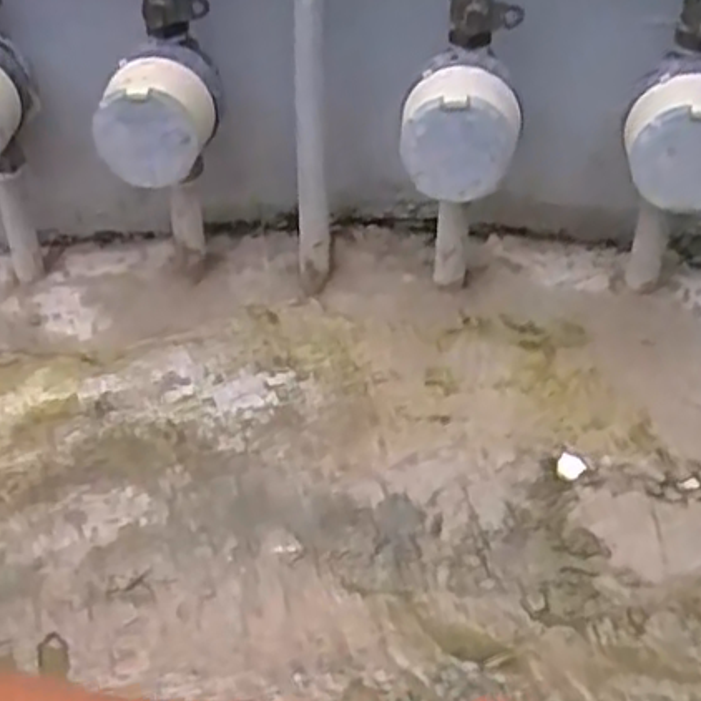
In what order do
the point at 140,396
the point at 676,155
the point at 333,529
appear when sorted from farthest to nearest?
the point at 140,396 → the point at 333,529 → the point at 676,155

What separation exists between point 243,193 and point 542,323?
12.02 inches

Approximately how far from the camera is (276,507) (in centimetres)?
76.9

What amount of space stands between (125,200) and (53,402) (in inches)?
8.62

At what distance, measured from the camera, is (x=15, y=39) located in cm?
81.6

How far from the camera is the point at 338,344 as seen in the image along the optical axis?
2.887 ft

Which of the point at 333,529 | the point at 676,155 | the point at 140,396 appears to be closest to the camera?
the point at 676,155

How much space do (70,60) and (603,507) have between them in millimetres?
566

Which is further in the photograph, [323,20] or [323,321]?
[323,321]

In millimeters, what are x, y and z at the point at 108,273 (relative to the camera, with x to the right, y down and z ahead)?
(-234, -75, 962)

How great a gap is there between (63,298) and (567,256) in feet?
1.540

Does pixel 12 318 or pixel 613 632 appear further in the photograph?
pixel 12 318

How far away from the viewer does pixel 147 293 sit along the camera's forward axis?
0.946 metres

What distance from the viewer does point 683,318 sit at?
2.895 feet

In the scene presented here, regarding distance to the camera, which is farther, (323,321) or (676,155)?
(323,321)

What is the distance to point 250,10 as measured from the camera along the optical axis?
30.38 inches

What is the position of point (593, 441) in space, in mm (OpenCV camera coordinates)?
(183, 68, 771)

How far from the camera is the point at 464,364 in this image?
845mm

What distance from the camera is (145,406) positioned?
0.860 metres

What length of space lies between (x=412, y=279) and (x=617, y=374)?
19.6cm

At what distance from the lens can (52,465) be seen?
820mm

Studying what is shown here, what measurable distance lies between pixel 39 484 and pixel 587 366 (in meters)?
0.458

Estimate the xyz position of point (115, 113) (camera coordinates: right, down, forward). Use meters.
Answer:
(-0.178, -0.179, 0.752)
